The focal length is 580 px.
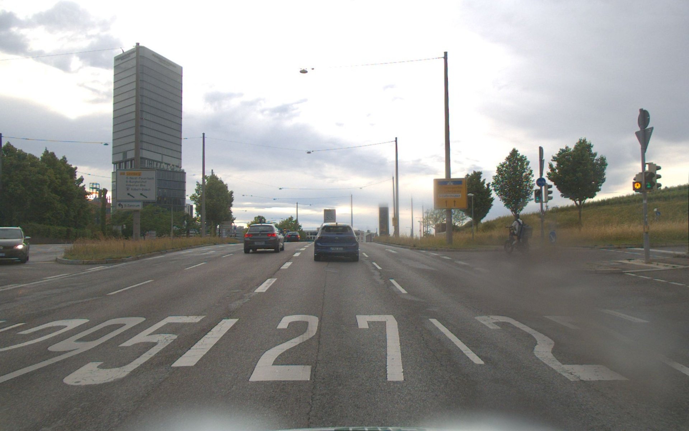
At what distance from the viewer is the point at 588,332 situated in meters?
8.05

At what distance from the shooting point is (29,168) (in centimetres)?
6531

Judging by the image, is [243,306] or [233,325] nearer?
[233,325]

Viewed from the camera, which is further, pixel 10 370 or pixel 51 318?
pixel 51 318

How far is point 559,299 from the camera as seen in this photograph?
11730 millimetres

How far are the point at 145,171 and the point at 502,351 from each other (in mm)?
31378

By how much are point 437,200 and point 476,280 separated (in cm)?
2050

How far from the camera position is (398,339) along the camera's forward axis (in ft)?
24.5

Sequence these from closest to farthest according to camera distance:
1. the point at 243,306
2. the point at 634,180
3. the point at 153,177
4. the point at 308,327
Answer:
the point at 308,327 → the point at 243,306 → the point at 634,180 → the point at 153,177

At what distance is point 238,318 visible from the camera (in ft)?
30.3

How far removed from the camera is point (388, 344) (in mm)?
7237

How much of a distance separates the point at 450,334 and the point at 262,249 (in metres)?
21.4

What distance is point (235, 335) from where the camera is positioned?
7.85 meters

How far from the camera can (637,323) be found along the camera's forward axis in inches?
345

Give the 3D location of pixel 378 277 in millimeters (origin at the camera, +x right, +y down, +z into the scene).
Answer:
(778, 1732, 16137)

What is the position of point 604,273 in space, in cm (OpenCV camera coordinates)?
(706, 162, 1604)

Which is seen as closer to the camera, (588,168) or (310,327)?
(310,327)

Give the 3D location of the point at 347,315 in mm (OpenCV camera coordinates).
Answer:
(-46, 1618, 9500)

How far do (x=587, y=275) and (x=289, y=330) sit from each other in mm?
10620

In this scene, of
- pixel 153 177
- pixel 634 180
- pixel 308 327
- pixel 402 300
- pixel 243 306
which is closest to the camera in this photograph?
pixel 308 327

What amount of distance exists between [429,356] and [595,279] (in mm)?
9910

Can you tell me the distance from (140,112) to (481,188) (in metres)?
38.4

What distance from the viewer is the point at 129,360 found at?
662 centimetres
